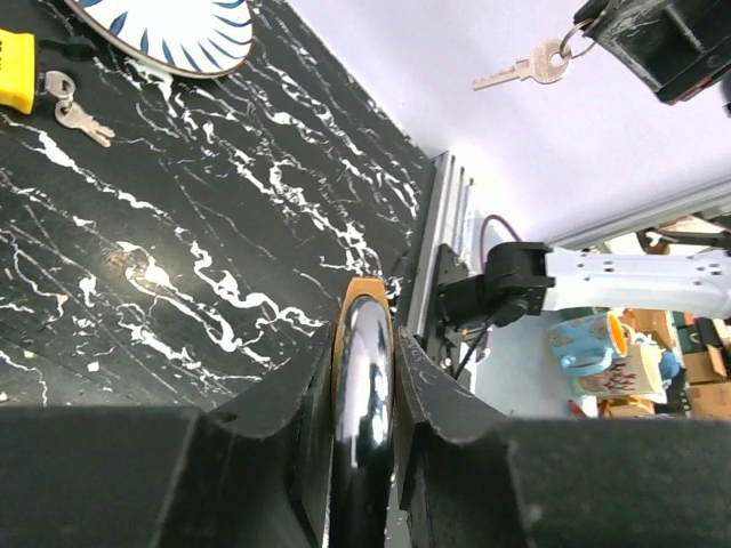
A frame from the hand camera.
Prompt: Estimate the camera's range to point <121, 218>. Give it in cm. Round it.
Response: Around 33 cm.

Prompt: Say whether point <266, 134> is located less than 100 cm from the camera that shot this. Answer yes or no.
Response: Yes.

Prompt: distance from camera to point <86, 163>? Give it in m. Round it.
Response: Around 0.33 m.

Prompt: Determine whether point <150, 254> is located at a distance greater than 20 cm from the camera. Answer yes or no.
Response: Yes.

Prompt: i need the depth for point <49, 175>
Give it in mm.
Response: Around 307 mm.

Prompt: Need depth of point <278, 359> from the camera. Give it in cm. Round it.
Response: Around 40 cm.

